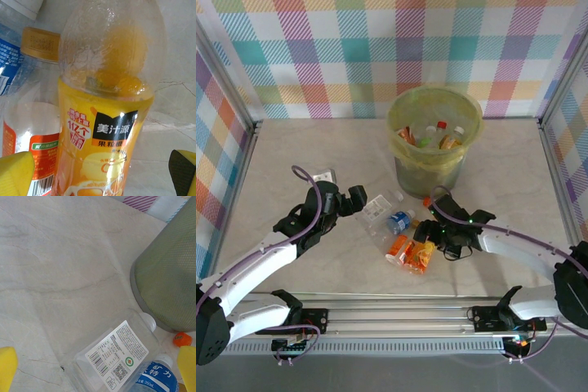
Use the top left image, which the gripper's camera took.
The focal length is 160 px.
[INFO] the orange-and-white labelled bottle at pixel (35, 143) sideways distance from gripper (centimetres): 5.0 to the left
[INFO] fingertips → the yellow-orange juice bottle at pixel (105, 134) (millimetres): 16
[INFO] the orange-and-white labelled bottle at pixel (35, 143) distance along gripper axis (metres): 0.027
